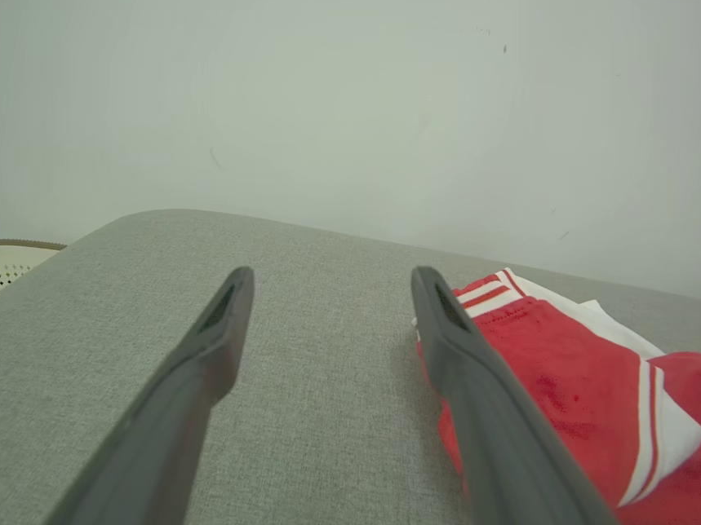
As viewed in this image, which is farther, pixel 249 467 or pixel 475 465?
pixel 249 467

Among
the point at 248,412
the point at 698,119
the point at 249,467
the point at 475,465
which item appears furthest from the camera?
the point at 698,119

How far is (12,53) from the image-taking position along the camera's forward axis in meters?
0.523

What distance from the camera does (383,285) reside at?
35.5 centimetres

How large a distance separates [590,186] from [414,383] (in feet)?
1.570

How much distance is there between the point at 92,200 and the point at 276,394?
57.0 cm

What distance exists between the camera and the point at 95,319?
0.889 ft

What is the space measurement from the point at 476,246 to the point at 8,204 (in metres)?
0.783

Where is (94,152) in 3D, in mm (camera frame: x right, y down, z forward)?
(-401, -172, 584)

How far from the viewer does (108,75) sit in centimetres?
53.4

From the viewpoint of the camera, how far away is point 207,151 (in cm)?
57.7

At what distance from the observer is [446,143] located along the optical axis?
560 millimetres

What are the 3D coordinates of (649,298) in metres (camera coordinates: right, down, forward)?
(0.324, 0.039, 0.448)

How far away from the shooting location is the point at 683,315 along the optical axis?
0.420 meters

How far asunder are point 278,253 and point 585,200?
1.530 ft

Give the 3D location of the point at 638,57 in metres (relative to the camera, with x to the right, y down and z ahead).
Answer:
(0.369, -0.263, 0.505)

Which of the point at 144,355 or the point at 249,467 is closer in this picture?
the point at 249,467

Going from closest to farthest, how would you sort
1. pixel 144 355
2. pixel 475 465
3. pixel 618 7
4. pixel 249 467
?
pixel 475 465 < pixel 249 467 < pixel 144 355 < pixel 618 7

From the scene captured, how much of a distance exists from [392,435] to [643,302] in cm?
35.9

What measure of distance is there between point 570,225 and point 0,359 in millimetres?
670

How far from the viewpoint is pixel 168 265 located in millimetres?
339

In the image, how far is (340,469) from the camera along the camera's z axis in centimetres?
20.4

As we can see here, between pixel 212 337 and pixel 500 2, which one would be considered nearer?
pixel 212 337
